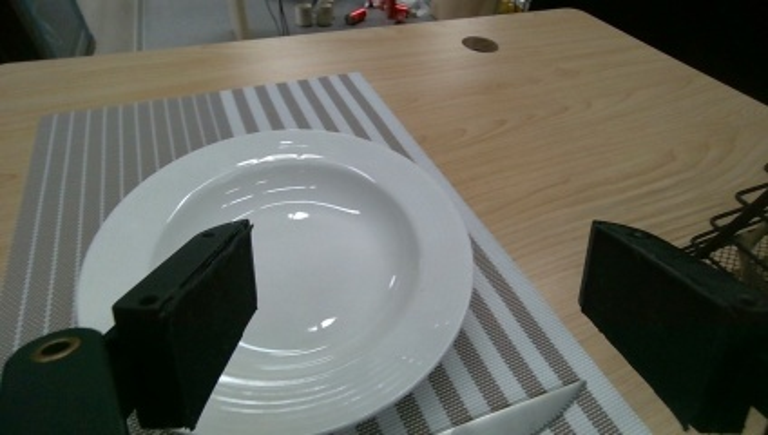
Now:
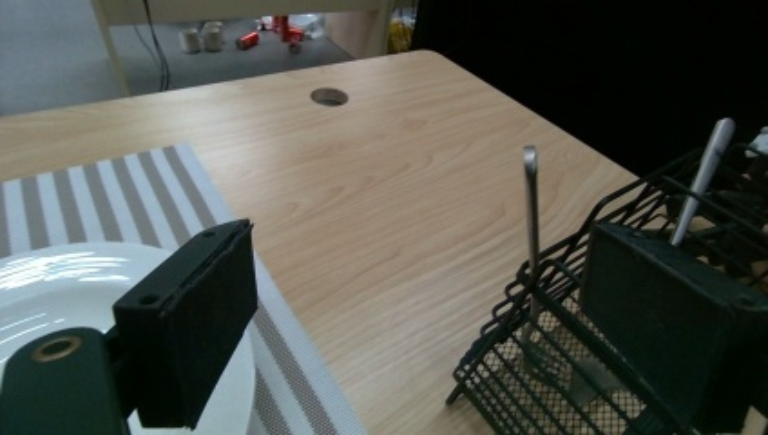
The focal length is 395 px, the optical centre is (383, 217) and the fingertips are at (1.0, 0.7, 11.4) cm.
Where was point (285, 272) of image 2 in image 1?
[463, 183]
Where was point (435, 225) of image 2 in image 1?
[602, 161]
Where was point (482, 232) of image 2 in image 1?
[652, 173]
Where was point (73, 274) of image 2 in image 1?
[292, 155]
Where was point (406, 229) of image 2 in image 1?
[573, 161]
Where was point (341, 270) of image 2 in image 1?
[515, 187]
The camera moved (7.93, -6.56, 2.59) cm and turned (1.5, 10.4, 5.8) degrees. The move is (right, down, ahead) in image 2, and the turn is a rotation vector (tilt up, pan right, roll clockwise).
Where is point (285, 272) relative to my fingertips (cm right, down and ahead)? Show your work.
Same point in image 1: (463, 183)
Lens distortion: small
With the camera's turn undone = (463, 183) rotated by (-1.5, -10.4, -5.8) degrees = (387, 190)
Disparity in x = 387 - 285 = 102 px
Pixels from centre = 387 - 383 = 4 px
Depth = (focal length * move right - pixels from centre * move ahead) / disparity = (395 * 7.93 - 4 * 2.59) / 102 = (3132.35 - 10.36) / 102 = 3121.99 / 102 = 30.6 cm
Right of the camera = (x - centre x) * depth / focal length = (285 - 383) * 30.6 / 395 = -7.6 cm
Down from the camera = (y - centre y) * depth / focal length = (272 - 217) * 30.6 / 395 = 4.3 cm
From the fingertips = (right, down, depth) - fingertips = (-7.6, 4.3, 30.6) - (1.0, 0.7, 11.4) = (-8.6, 3.6, 19.2) cm
Would closing now pinch that exact spot? no
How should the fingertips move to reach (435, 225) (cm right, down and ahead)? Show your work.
Same point in image 1: (602, 161)
Lens distortion: small
With the camera's turn undone = (602, 161) rotated by (-1.5, -10.4, -5.8) degrees = (510, 159)
Disparity in x = 510 - 435 = 75 px
Pixels from centre = 510 - 383 = 127 px
Depth = (focal length * move right - pixels from centre * move ahead) / disparity = (395 * 7.93 - 127 * 2.59) / 75 = (3132.35 - 328.93) / 75 = 2803.42 / 75 = 37.4 cm
Right of the camera = (x - centre x) * depth / focal length = (435 - 383) * 37.4 / 395 = 4.9 cm
Down from the camera = (y - centre y) * depth / focal length = (225 - 217) * 37.4 / 395 = 0.8 cm
From the fingertips = (right, down, depth) - fingertips = (4.9, 0.8, 37.4) - (1.0, 0.7, 11.4) = (3.9, 0.1, 26.0) cm
Would closing now pinch that exact spot? no
